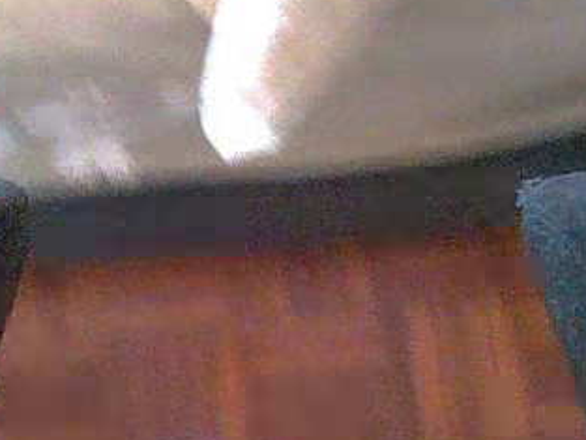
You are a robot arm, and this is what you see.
What's the camera depth reading for the spot at pixel (x=401, y=379)? No need to be exact. 73 cm
Estimate, in the real 3D scene, the distance from the spot at pixel (x=401, y=379) to the spot at pixel (x=405, y=332). No need to be exact. 4 cm
camera to the spot at pixel (x=27, y=88) distance pls
No need to be exact. 29 cm
What distance separates the spot at pixel (x=148, y=51) from the camera? No need to be exact. 27 cm
Estimate the camera's range to the spot at pixel (x=439, y=373). No need to be exact. 74 cm
